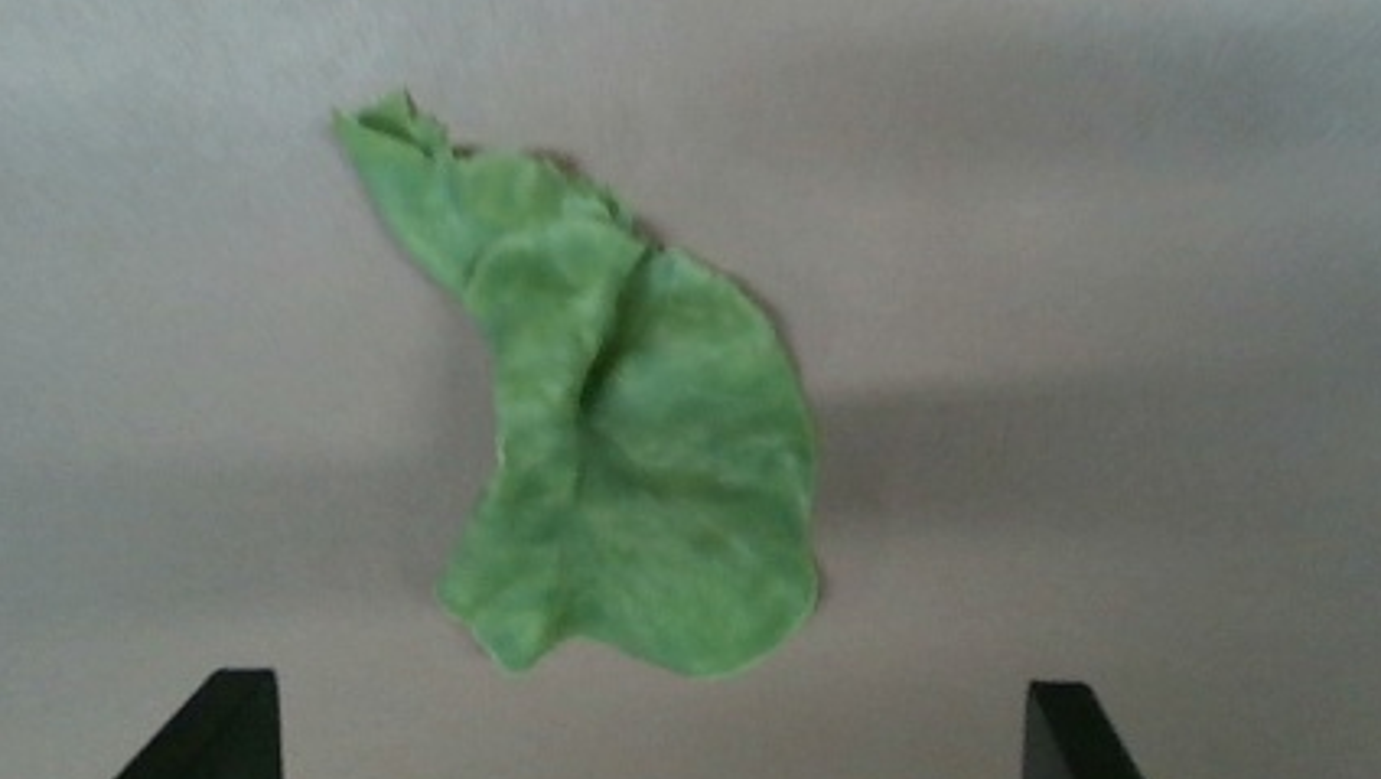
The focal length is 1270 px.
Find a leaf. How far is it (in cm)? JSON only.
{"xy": [626, 435], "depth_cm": 27.5}
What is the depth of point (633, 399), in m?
0.275
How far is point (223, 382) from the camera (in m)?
0.286
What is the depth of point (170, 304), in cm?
28.3
